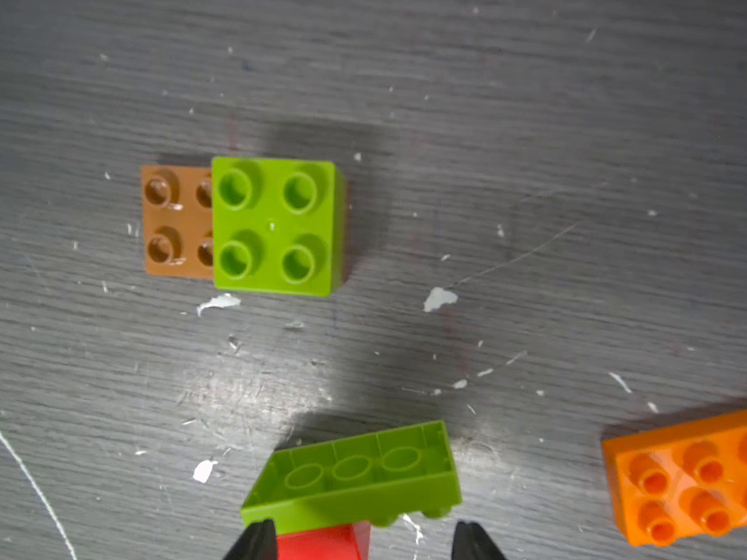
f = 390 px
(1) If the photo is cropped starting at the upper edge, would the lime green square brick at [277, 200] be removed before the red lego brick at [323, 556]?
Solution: Yes
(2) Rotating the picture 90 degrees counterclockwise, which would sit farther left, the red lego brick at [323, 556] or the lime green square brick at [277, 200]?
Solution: The lime green square brick
